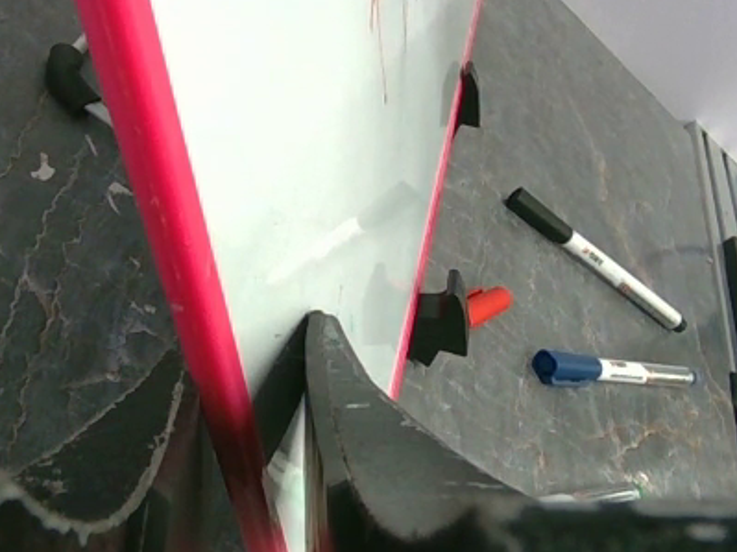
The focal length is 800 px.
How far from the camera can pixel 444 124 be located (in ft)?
1.055

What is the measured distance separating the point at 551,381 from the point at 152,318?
196mm

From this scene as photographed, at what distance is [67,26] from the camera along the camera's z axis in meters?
0.263

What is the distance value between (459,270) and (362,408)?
25.5cm

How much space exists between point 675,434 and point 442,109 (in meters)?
0.220

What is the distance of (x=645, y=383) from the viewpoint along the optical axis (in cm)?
42.0

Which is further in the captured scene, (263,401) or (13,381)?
(13,381)

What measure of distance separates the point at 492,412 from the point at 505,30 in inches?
13.88

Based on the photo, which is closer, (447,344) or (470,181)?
(447,344)

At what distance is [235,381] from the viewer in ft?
0.350

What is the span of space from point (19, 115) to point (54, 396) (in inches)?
3.55

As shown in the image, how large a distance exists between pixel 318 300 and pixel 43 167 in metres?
0.121

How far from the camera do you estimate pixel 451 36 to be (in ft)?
1.014

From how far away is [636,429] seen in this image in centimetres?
39.7

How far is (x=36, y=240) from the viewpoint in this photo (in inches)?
8.32

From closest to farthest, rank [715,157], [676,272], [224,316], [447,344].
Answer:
[224,316] → [447,344] → [676,272] → [715,157]

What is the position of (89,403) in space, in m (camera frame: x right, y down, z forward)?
(-0.071, 0.033, 0.198)

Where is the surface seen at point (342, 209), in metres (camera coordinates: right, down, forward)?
(-0.006, -0.014, 0.164)

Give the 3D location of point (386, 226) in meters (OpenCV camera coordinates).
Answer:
(0.004, -0.014, 0.216)

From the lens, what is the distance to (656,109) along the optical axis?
0.763 m

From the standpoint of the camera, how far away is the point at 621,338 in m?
0.439

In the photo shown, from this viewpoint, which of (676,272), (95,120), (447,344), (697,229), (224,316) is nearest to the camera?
(224,316)

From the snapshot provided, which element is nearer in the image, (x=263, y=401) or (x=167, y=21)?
(x=167, y=21)
